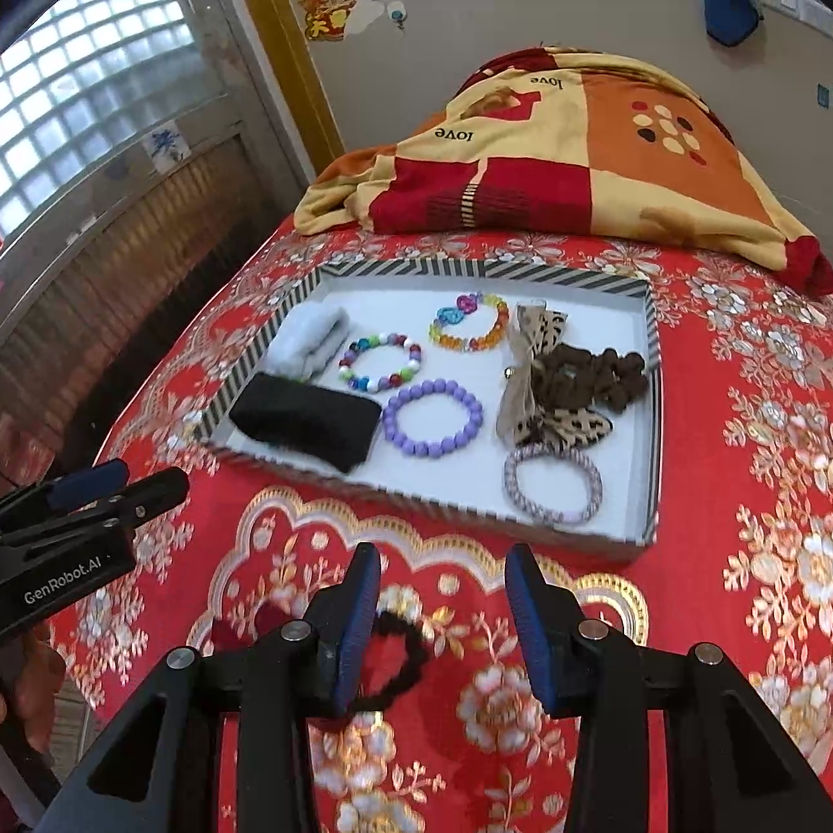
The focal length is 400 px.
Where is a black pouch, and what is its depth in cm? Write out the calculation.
Location: (323, 423)
Edge pixels: (292, 449), (316, 386)
Span in the image = sqrt((316 - 292)^2 + (449 - 386)^2) = 67 px
Real span ≈ 4.8 cm
Distance = focal length * real span / span in the image = 400 * 4.8 / 67 = 28.7 cm
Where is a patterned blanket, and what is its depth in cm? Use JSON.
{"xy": [552, 140], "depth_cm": 37.1}
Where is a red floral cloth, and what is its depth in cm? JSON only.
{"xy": [744, 533], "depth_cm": 19.1}
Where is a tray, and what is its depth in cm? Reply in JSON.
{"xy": [384, 296], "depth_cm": 37.3}
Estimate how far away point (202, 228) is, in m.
0.524
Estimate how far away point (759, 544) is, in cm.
18.4
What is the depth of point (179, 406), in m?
0.365
